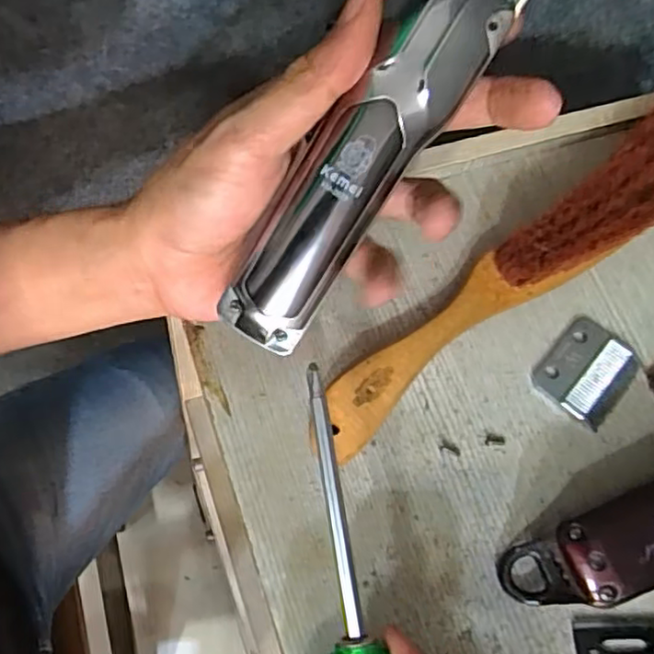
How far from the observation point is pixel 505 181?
36.6 centimetres

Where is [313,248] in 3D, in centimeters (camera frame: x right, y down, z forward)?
(-0.7, -2.9, 25.0)

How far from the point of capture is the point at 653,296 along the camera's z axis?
0.35 m

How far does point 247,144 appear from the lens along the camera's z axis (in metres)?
0.23

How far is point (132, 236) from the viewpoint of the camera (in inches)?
10.11

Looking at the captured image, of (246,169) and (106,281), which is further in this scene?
(106,281)

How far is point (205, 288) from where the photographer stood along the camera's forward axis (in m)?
0.27

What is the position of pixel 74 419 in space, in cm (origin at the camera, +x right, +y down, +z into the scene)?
(-24.7, 9.1, 59.1)

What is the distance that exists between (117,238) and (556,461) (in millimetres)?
220

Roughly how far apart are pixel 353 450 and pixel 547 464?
9.2cm

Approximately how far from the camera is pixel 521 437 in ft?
1.01

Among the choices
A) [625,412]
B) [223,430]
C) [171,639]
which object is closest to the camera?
[223,430]

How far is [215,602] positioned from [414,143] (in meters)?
1.02

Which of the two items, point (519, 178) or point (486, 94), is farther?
point (519, 178)

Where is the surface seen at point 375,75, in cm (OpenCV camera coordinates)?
(1.5, -8.6, 23.3)

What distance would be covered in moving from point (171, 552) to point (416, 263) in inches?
36.38

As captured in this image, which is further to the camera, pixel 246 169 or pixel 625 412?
pixel 625 412

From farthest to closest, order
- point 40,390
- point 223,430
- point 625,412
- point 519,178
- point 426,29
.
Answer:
point 40,390
point 519,178
point 625,412
point 223,430
point 426,29

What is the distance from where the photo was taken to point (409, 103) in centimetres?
23.9

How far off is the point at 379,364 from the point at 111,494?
41.3cm

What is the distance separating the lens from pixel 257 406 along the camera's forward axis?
29.4 cm

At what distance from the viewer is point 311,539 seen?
10.81 inches
